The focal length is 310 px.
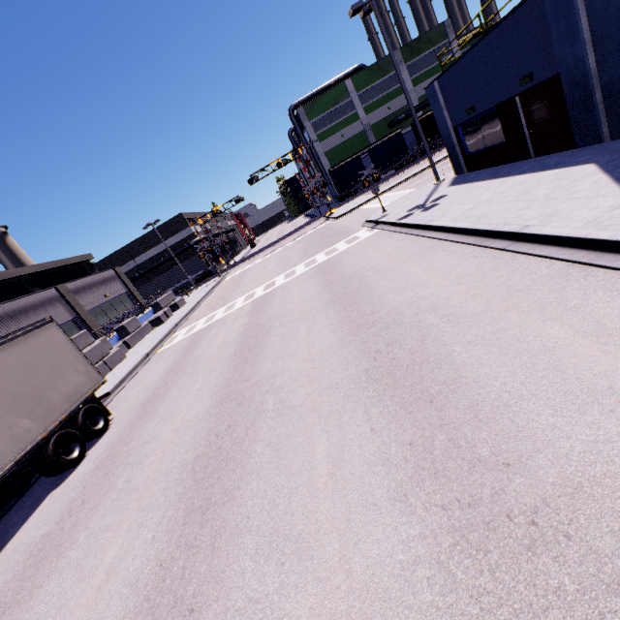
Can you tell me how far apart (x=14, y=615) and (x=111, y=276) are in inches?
1170

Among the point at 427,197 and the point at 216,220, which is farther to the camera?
the point at 216,220

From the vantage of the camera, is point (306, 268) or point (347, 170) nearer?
point (306, 268)

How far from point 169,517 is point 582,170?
41.5ft

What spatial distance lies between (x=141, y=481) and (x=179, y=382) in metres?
4.82

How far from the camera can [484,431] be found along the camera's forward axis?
11.7ft

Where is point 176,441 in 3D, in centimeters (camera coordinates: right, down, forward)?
(-307, 302, 714)

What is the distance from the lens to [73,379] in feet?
32.7

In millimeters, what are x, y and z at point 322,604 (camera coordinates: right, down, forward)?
(112, 2728, 2867)

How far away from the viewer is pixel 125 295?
3027 centimetres

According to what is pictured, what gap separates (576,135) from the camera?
34.0 feet

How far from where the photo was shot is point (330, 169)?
4900cm

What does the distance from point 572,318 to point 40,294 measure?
27.9 metres

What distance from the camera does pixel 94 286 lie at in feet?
87.6

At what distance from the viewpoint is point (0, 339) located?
856 centimetres

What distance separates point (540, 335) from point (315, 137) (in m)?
50.8

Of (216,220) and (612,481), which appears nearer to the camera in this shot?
(612,481)

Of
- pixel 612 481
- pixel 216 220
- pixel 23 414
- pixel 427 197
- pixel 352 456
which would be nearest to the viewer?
pixel 612 481

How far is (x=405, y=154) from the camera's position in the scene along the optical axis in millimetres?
44594

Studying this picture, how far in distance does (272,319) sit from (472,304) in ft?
24.9

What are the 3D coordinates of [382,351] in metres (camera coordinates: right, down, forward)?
(1.43, 0.81, 6.12)

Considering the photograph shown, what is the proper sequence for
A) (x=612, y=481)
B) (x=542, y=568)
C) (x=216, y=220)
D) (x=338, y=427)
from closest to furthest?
(x=542, y=568) < (x=612, y=481) < (x=338, y=427) < (x=216, y=220)

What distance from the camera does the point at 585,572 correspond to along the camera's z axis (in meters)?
2.23
